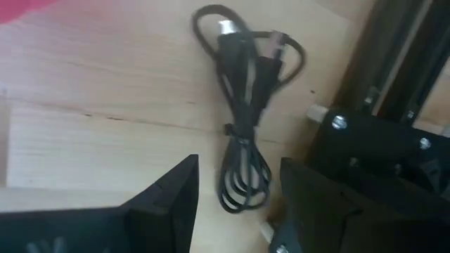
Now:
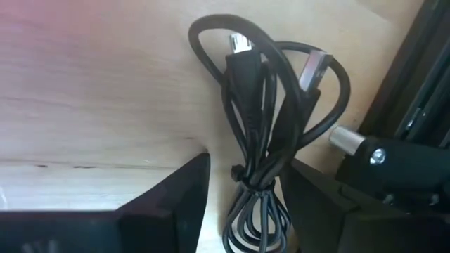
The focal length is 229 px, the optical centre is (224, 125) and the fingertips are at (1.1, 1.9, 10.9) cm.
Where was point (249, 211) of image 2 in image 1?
[237, 164]
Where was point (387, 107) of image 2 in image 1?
[351, 88]
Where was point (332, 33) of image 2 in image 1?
[300, 26]
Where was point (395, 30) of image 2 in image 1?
[352, 25]
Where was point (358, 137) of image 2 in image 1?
[325, 109]
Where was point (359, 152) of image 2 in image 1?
[325, 120]
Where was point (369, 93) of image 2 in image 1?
[337, 77]
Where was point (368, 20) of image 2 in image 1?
[327, 17]
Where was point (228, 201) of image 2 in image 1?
[221, 155]
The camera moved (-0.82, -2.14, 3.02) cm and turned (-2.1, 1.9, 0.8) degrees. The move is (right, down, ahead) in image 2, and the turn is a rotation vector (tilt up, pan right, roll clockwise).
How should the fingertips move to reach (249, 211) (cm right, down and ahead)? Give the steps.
Match in image 1: (237, 164)
Lens distortion: small
Corrected for the turn = (237, 164) rotated by (2.1, -1.9, -0.8) degrees = (230, 155)
Parallax in y = 155 - 211 = -56 px
Pixels from centre = 155 - 125 = 30 px
Depth = (focal length * move down - pixels from centre * move ahead) / parallax = (229 * (-2.14) - 30 * 3.02) / (-56) = (-490.06 - 90.6) / (-56) = -580.66 / (-56) = 10.4 cm
Right of the camera = (x - centre x) * depth / focal length = (249 - 224) * 10.4 / 229 = 1.1 cm
Down from the camera = (y - centre y) * depth / focal length = (211 - 125) * 10.4 / 229 = 3.9 cm
Offset = (right, down, depth) - fingertips = (1.1, 3.9, 10.4) - (1.1, 1.9, 10.9) = (0.0, 2.0, -0.5) cm
Between the fingers? maybe
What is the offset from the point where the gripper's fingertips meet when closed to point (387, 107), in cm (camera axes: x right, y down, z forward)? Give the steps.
Match in image 1: (351, 88)
Lens distortion: small
Corrected for the turn = (351, 88) rotated by (2.1, -1.9, -0.8) degrees = (341, 78)
Parallax in x = 341 - 387 = -46 px
Pixels from centre = 341 - 224 = 117 px
Depth = (focal length * move right - pixels from centre * move ahead) / parallax = (229 * (-0.82) - 117 * 3.02) / (-46) = (-187.78 - 353.34) / (-46) = -541.12 / (-46) = 11.8 cm
Right of the camera = (x - centre x) * depth / focal length = (387 - 224) * 11.8 / 229 = 8.4 cm
Down from the camera = (y - centre y) * depth / focal length = (107 - 125) * 11.8 / 229 = -0.9 cm
Offset = (right, down, depth) - fingertips = (8.4, -0.9, 11.8) - (1.1, 1.9, 10.9) = (7.3, -2.8, 0.9) cm
Between the fingers? no
